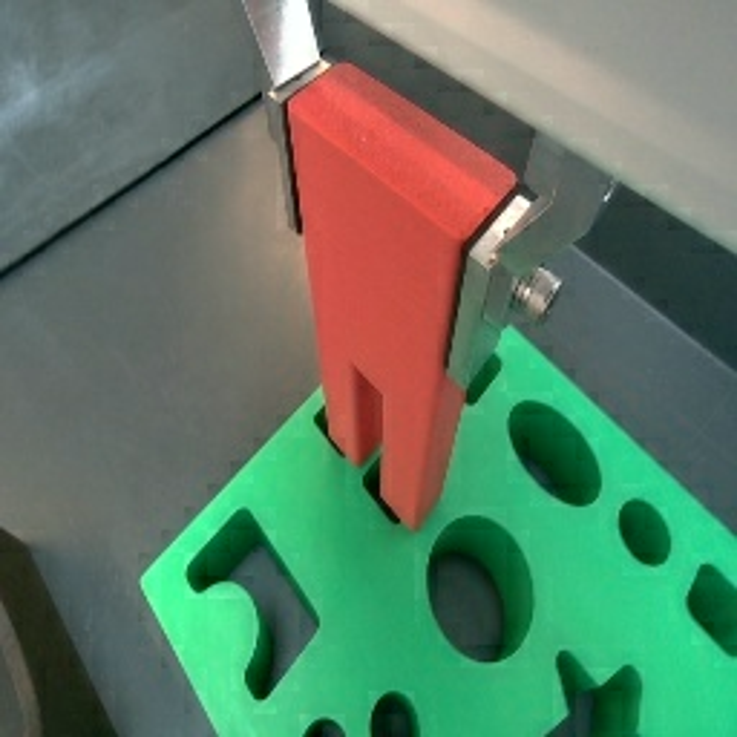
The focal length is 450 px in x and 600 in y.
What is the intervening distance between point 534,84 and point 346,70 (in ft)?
0.238

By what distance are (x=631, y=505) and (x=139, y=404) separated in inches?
12.32

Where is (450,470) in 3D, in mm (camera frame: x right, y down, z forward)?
(49, 42, 245)

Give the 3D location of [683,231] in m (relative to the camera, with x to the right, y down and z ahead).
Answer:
(0.232, -0.073, 0.318)

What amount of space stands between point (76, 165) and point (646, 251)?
0.463 meters

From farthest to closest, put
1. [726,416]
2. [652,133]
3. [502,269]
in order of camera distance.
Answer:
1. [726,416]
2. [502,269]
3. [652,133]

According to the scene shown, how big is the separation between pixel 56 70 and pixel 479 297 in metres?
0.407

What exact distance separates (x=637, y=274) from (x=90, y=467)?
0.417m

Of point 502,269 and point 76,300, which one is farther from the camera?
point 76,300

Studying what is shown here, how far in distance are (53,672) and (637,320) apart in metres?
0.416

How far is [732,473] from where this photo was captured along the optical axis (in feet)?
0.989

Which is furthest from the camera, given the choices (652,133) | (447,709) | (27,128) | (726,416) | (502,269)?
(27,128)

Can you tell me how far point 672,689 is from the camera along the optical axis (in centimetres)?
20.3

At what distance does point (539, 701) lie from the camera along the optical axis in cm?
20.0

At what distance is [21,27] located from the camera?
1.126ft

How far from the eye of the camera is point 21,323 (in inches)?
13.27

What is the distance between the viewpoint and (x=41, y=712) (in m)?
0.185

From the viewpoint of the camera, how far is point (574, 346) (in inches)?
13.44

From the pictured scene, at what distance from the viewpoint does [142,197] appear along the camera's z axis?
1.299 ft

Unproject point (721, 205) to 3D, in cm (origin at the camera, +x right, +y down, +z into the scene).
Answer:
(5.1, -1.7, 6.3)

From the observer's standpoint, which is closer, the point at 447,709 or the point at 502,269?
the point at 502,269

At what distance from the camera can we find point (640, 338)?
34.6 cm

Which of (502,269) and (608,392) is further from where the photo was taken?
(608,392)
